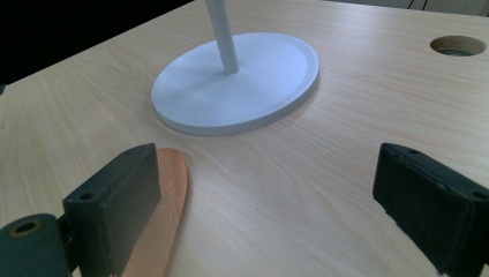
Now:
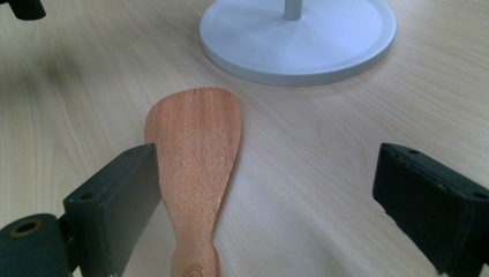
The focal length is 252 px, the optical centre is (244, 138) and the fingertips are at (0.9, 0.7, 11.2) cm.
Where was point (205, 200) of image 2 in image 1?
[154, 256]
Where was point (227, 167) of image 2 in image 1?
[174, 222]
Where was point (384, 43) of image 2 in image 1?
[310, 80]
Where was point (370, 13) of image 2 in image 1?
[297, 56]
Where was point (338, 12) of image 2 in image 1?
[270, 59]
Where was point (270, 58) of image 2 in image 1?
[212, 112]
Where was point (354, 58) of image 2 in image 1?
[286, 98]
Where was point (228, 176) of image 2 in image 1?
[175, 230]
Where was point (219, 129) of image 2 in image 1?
[168, 187]
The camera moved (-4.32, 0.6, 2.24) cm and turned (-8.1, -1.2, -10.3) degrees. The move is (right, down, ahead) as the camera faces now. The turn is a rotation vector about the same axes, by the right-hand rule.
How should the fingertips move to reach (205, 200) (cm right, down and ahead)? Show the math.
Match in image 1: (154, 256)
Lens distortion: small
Without the rotation = (154, 256) rotated by (8.1, 1.2, 10.3) degrees = (149, 198)
Disparity in x = 149 − 205 = -56 px
Pixels from centre = 149 − 244 = -95 px
Depth = (focal length × move right − pixels from centre × move ahead) ÷ disparity = (252 × (-4.32) − (-95) × 2.24) ÷ (-56) = (-1088.64 − (-212.8)) ÷ (-56) = -875.84 ÷ (-56) = 15.6 cm
Right of the camera = (x − centre x) × depth ÷ focal length = (205 − 244) × 15.6 ÷ 252 = -2.4 cm
Down from the camera = (y − centre y) × depth ÷ focal length = (200 − 138) × 15.6 ÷ 252 = 3.8 cm
From the fingertips = (right, down, depth) − fingertips = (-2.4, 3.8, 15.6) − (0.9, 0.7, 11.2) = (-3.3, 3.1, 4.4) cm
Between the fingers? no
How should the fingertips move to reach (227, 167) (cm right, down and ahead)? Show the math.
Match in image 1: (174, 222)
Lens distortion: small
Without the rotation = (174, 222) rotated by (8.1, 1.2, 10.3) degrees = (172, 171)
Disparity in x = 172 − 227 = -55 px
Pixels from centre = 172 − 244 = -72 px
Depth = (focal length × move right − pixels from centre × move ahead) ÷ disparity = (252 × (-4.32) − (-72) × 2.24) ÷ (-55) = (-1088.64 − (-161.28)) ÷ (-55) = -927.36 ÷ (-55) = 16.9 cm
Right of the camera = (x − centre x) × depth ÷ focal length = (227 − 244) × 16.9 ÷ 252 = -1.1 cm
Down from the camera = (y − centre y) × depth ÷ focal length = (167 − 138) × 16.9 ÷ 252 = 1.9 cm
From the fingertips = (right, down, depth) − fingertips = (-1.1, 1.9, 16.9) − (0.9, 0.7, 11.2) = (-2.0, 1.2, 5.7) cm
Between the fingers? no
